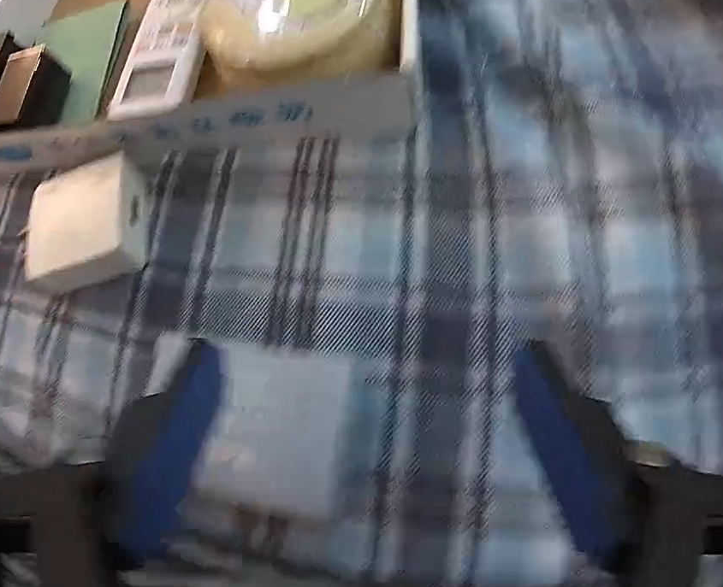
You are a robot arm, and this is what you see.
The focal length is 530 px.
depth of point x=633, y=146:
0.164 meters.
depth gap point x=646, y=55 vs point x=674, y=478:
0.112 meters.
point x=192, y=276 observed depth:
0.190 meters.
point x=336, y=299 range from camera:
0.177 meters.
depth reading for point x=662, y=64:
0.182 meters.
